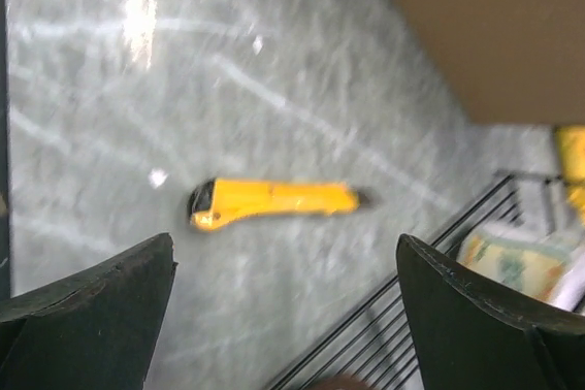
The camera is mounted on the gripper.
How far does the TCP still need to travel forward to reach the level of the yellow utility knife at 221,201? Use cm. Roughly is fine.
Roughly 8 cm.
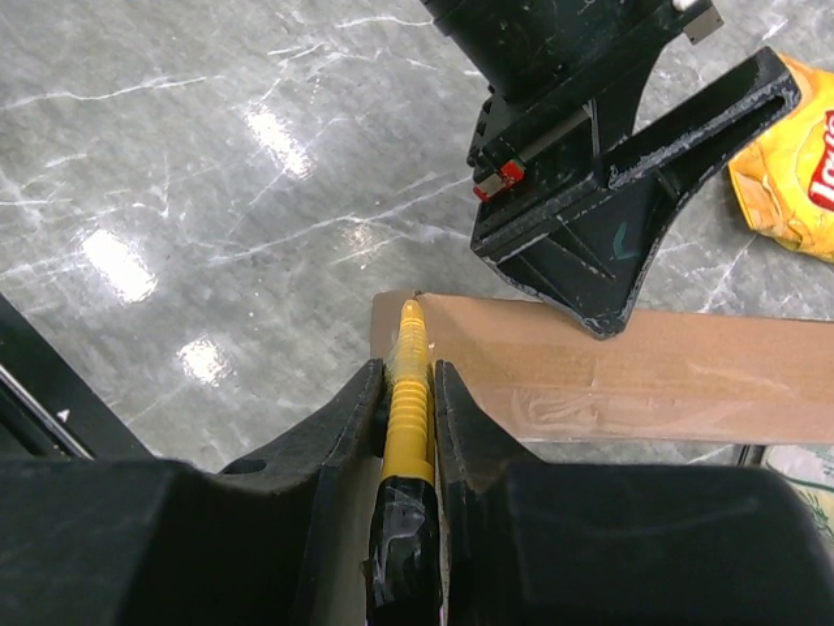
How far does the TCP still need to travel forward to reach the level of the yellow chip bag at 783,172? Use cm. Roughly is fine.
Roughly 29 cm.
